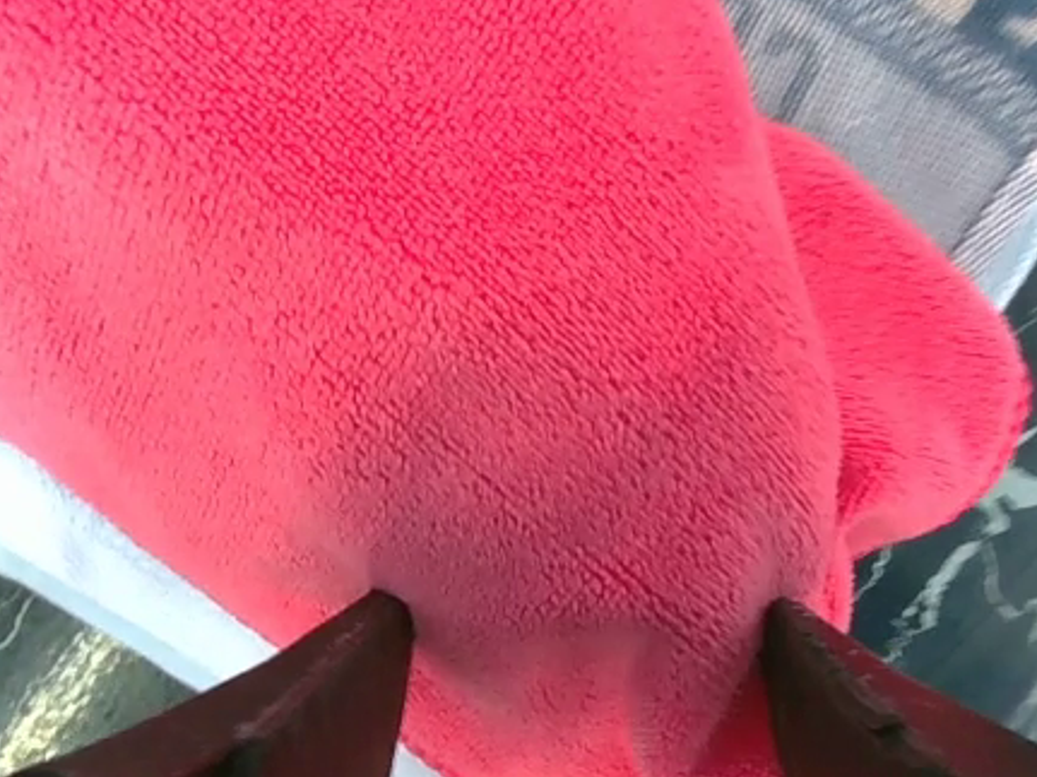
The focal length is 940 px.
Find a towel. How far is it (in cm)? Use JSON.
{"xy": [388, 256], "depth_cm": 11.9}
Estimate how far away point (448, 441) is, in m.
0.12
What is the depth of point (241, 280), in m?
0.12
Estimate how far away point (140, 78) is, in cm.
11.7
